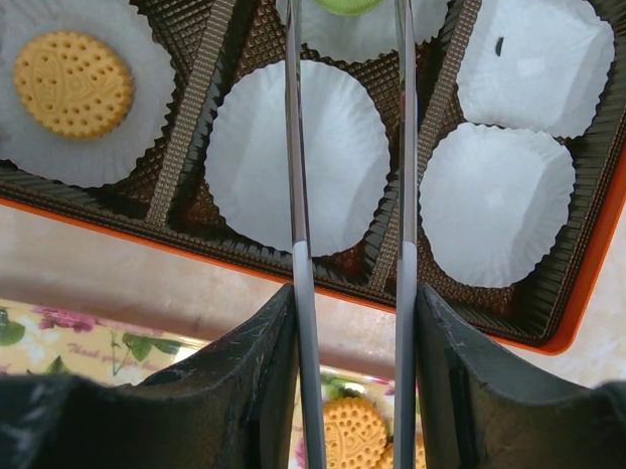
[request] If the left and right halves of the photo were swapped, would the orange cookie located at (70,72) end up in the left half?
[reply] no
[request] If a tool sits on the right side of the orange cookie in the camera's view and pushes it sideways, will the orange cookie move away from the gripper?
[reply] yes
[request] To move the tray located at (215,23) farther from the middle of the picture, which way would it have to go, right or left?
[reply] left
